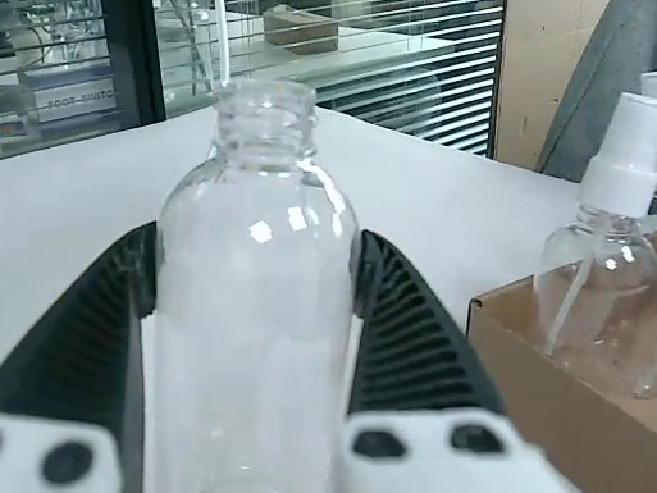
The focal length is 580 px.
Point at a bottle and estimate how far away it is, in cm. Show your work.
Pixel: (259, 237)
Edges: (157, 285), (352, 290)
Apparent size = sqrt((352 - 157)^2 + (290 - 285)^2) = 195 px
True size: about 4.2 cm
Depth = focal length * true size / apparent size = 580 * 4.2 / 195 = 12.5 cm
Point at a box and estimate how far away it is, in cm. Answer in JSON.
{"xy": [601, 438], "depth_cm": 22.6}
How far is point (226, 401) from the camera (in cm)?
12.5
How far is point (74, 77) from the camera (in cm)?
77.5
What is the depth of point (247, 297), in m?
0.118
